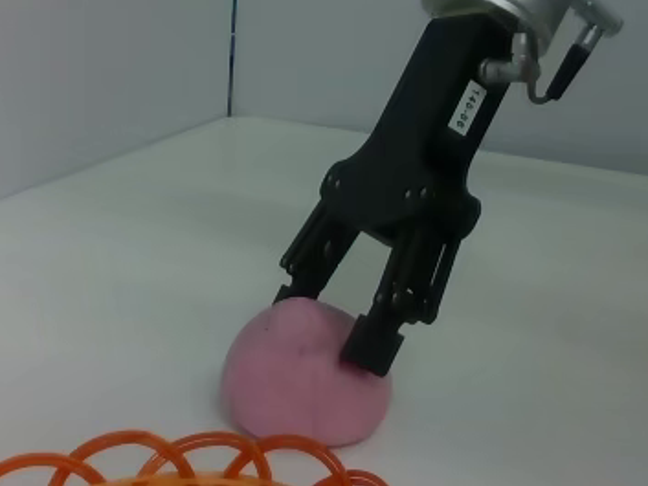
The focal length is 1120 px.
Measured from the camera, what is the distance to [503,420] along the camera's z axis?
0.446m

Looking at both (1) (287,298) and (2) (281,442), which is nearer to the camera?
(2) (281,442)

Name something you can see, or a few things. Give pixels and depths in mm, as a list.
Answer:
- peach (303, 376): 401 mm

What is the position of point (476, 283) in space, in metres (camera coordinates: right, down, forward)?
(0.079, 0.021, 0.589)

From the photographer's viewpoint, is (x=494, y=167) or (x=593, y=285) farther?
(x=494, y=167)

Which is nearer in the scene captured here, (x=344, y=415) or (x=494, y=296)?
(x=344, y=415)

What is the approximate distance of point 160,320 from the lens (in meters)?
0.516

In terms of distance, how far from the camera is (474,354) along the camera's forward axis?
0.503 meters

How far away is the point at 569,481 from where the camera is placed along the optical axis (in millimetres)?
405

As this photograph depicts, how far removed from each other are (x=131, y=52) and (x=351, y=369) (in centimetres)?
43.3

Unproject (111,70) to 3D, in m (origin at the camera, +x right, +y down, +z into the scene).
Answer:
(-0.145, -0.118, 0.753)

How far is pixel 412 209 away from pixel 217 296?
173mm

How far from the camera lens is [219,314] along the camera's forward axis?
527 mm

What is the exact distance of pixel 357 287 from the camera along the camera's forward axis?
57.3 cm

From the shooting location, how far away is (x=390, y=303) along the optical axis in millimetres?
400

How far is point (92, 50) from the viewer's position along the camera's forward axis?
0.727 metres

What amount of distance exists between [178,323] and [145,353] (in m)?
0.035

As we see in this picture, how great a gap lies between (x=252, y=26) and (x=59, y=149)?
24.4 cm
